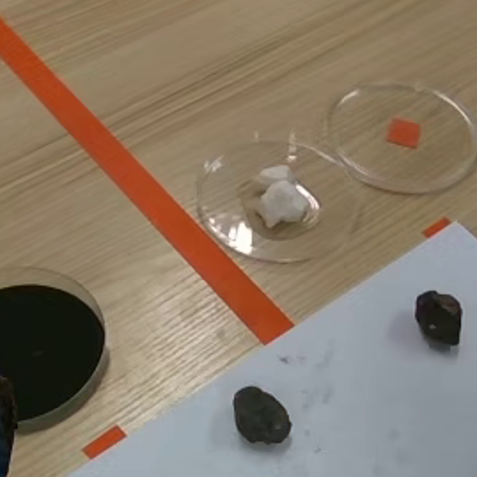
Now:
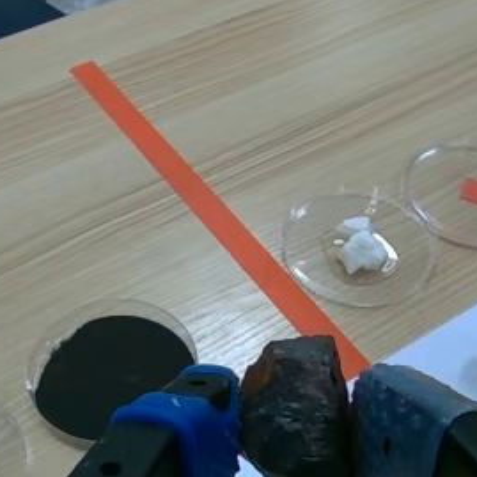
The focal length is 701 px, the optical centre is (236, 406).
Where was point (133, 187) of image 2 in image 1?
[36, 144]
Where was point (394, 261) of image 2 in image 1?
[317, 212]
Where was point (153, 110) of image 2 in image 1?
[56, 59]
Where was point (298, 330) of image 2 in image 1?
[215, 291]
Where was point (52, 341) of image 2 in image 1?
out of view
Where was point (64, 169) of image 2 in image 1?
out of view
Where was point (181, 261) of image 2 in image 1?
[89, 223]
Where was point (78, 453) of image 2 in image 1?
out of view
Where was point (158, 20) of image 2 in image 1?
out of view
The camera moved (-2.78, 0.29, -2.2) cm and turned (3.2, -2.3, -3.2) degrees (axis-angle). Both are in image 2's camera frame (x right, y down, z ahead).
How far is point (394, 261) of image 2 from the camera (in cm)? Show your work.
In image 1: (317, 212)
Lens distortion: small
With the camera's turn undone = (317, 212) rotated by (-3.2, 2.3, 3.2) degrees = (354, 258)
Disparity in x = 354 − 394 = -40 px
Pixels from centre = 354 − 236 = 118 px
Depth = (focal length × move right − pixels from centre × move ahead) / disparity = (701 × (-2.78) − 118 × (-2.2)) / (-40) = (-1948.78 − (-259.6)) / (-40) = -1689.18 / (-40) = 42.2 cm
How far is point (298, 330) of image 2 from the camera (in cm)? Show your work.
In image 1: (215, 291)
Lens distortion: small
With the camera's turn undone = (215, 291) rotated by (-3.2, 2.3, 3.2) degrees = (249, 331)
Disparity in x = 249 − 298 = -49 px
Pixels from centre = 249 − 236 = 13 px
Depth = (focal length × move right − pixels from centre × move ahead) / disparity = (701 × (-2.78) − 13 × (-2.2)) / (-49) = (-1948.78 − (-28.6)) / (-49) = -1920.18 / (-49) = 39.2 cm
